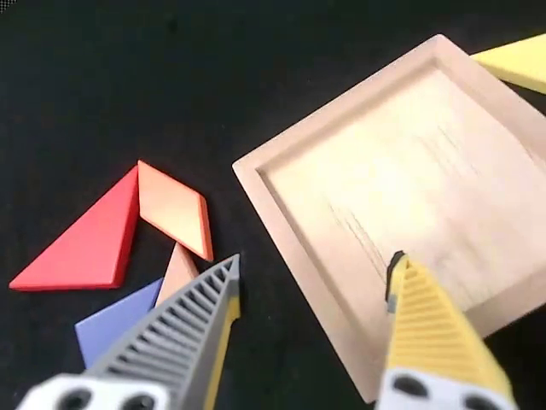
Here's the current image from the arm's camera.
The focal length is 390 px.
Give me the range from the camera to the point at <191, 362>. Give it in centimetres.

Around 8.4 centimetres.

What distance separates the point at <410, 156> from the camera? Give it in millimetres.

I'd estimate 173 millimetres.

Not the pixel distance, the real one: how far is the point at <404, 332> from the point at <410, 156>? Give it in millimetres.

I get 101 millimetres.

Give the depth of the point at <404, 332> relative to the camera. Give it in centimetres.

9.1 centimetres or so.

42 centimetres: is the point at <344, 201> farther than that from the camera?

no

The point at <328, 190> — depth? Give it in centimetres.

Around 17.8 centimetres.

